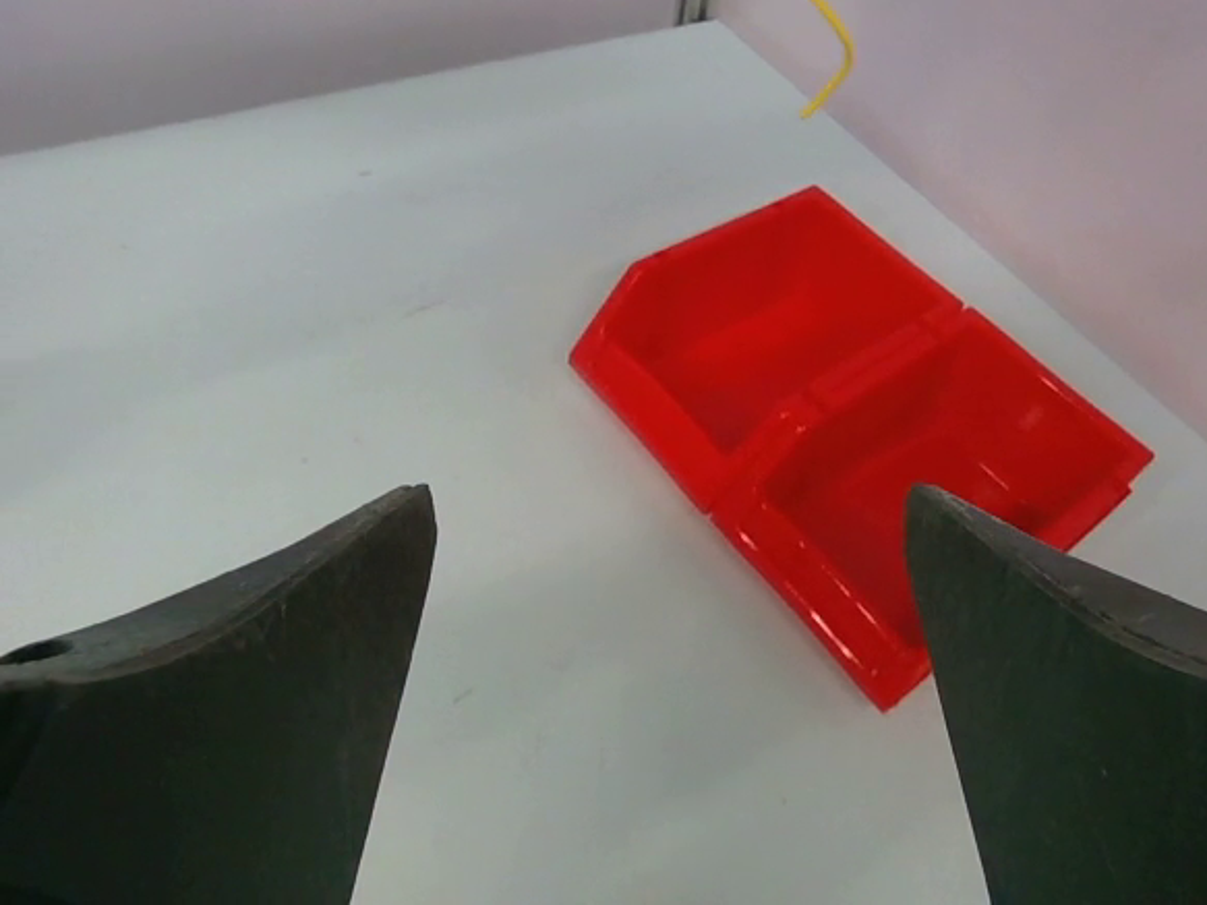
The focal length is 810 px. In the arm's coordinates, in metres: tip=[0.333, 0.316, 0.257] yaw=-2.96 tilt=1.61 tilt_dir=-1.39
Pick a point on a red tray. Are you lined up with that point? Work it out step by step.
Red tray: at (779, 346)
Going straight down, the gripper lands at: (591, 841)
Offset right in the picture ≈ 0.100 m
Offset up in the picture ≈ 0.282 m
Picture right, in the arm's axes = (cos(yaw), sin(yaw)) = (cos(-2.96), sin(-2.96)) = (-0.984, -0.181)
Picture up, in the arm's axes = (-sin(yaw), cos(yaw)) = (0.181, -0.984)
Move = offset right * picture right + offset up * picture up = 0.100 * (-0.984, -0.181) + 0.282 * (0.181, -0.984) = (-0.047, -0.296) m
Target = tip + move = (0.333, 0.316) + (-0.047, -0.296) = (0.286, 0.020) m
Distance to move = sqrt((-0.047)^2 + (-0.296)^2) = 0.300 m
Lined up (within 0.02 m)? 0.300 >= 0.02, so no
